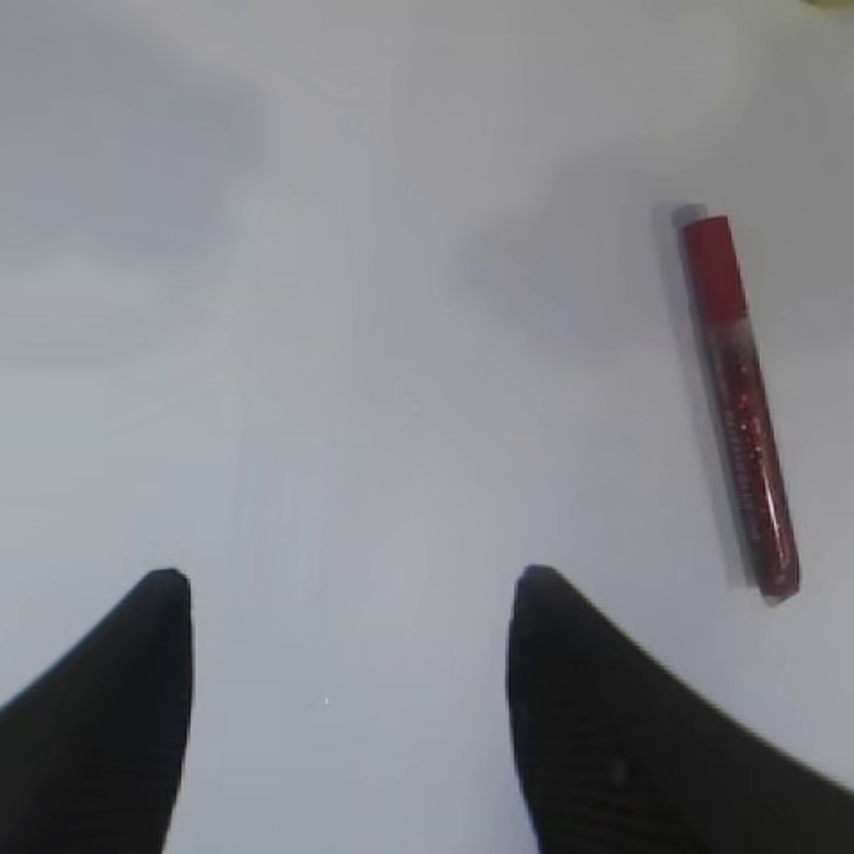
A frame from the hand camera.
Query: Quick one: lateral offset from the jaws to the red glitter glue tube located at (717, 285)? Tell me briefly.
Result: Best guess: 0.113 m right.
Query: Forward distance along the gripper's axis, fingertips to the red glitter glue tube? Tell me briefly.
Result: About 0.164 m, forward only.
Query: Where does the red glitter glue tube lie vertically with respect to the gripper's line of approach, according to the wrist camera? Tell me briefly.
Result: The red glitter glue tube is 0.008 m up.
